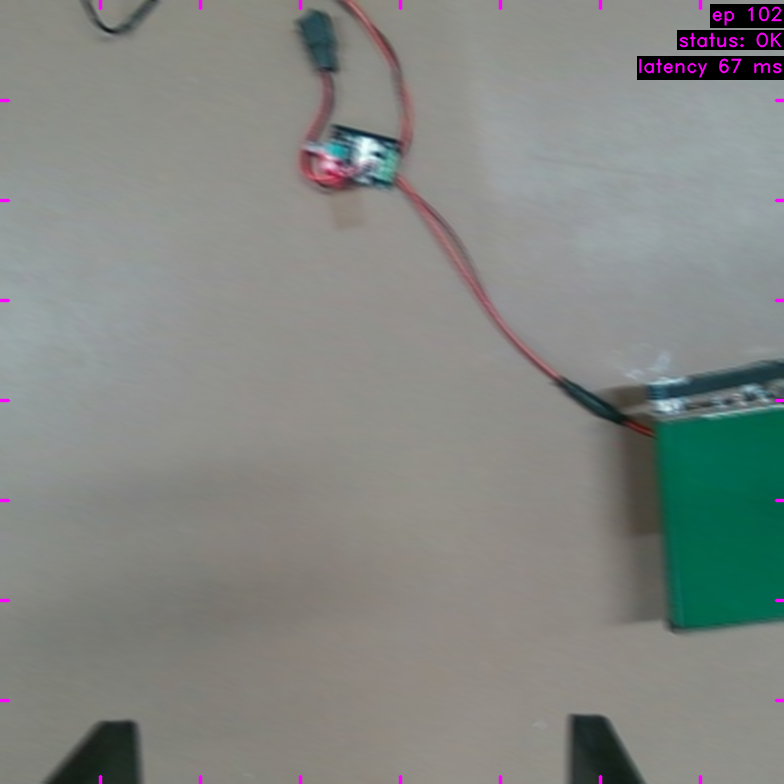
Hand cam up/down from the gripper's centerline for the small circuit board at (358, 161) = Up.
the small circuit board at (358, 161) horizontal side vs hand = Left.
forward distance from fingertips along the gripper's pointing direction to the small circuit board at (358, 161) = 37.2 cm.
